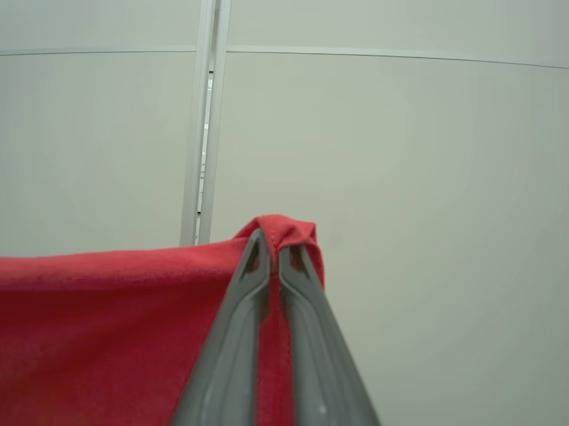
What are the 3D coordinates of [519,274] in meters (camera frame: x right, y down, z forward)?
(0.571, 0.151, 0.736)

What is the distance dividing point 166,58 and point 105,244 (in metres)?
0.548

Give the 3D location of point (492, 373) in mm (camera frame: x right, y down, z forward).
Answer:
(507, 393, 731)

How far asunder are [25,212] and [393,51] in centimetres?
110.4

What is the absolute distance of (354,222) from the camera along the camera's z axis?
75.6 cm

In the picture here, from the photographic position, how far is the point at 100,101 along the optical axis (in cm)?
80.0

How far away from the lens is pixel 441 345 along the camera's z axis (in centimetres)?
73.8

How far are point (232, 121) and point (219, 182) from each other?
0.551 ft

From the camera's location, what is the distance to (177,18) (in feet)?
2.619

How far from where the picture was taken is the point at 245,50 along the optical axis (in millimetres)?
779

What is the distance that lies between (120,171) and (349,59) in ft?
2.259

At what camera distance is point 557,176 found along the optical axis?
736 mm

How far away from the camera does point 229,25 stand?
782 mm

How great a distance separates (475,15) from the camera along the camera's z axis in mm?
755

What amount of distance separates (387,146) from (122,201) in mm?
721

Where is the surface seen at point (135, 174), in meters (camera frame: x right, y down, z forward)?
(-0.413, -0.106, 0.785)

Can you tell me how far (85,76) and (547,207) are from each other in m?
1.283

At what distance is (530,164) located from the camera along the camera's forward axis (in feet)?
2.424
